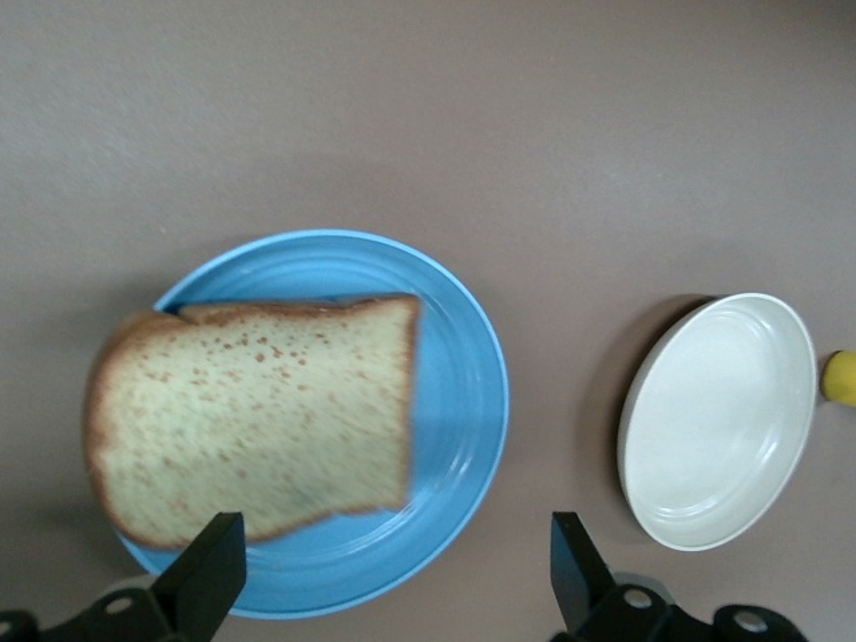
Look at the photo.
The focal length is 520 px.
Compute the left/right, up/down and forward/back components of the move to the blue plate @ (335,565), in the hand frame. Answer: left by 1.7 inches; down by 3.1 inches; forward by 4.4 inches
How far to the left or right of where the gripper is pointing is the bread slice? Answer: left by 2.4 inches
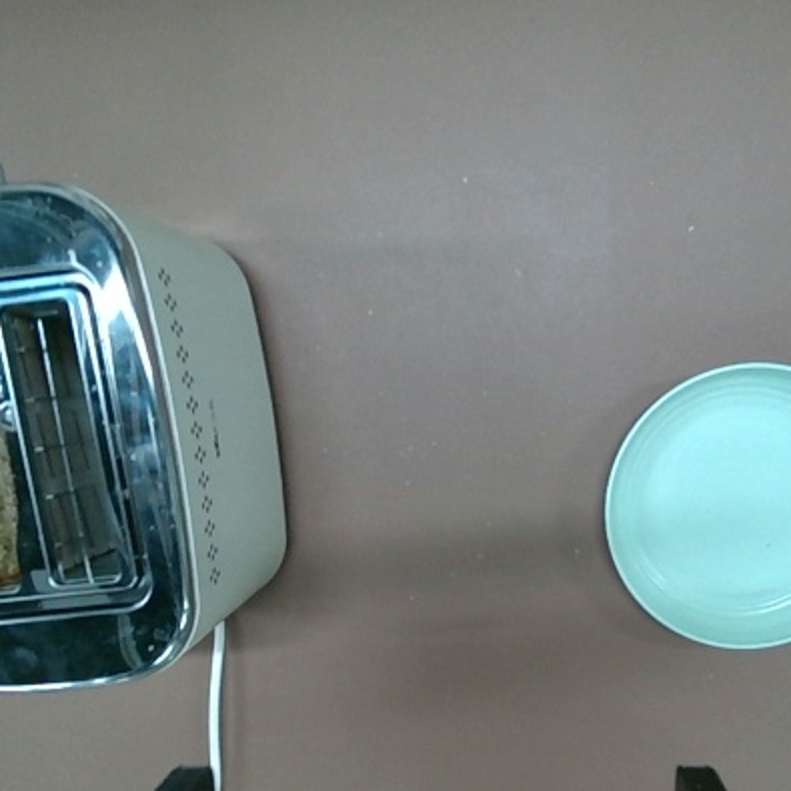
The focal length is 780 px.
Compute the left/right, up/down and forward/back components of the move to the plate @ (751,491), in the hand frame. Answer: right by 7.4 inches; up by 1.1 inches; forward by 15.2 inches
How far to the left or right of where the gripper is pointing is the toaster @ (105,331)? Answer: left by 6.9 inches
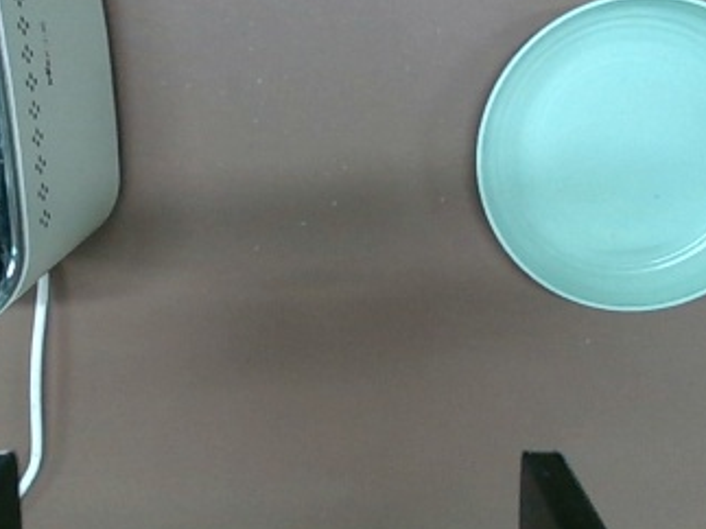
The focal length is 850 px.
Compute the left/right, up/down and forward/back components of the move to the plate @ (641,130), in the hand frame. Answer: right by 8.2 inches; up by 1.7 inches; forward by 14.7 inches
